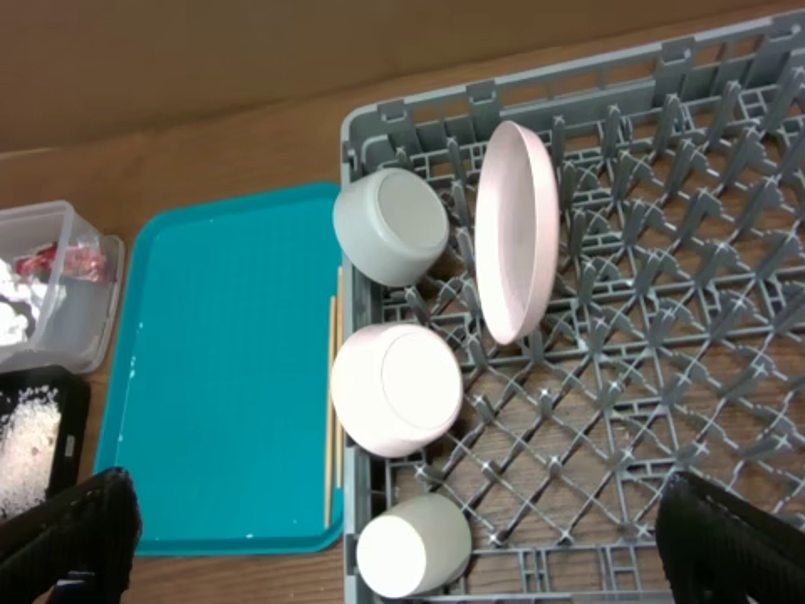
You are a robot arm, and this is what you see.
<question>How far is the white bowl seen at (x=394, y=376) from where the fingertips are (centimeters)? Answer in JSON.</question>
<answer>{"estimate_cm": 34.5}</answer>
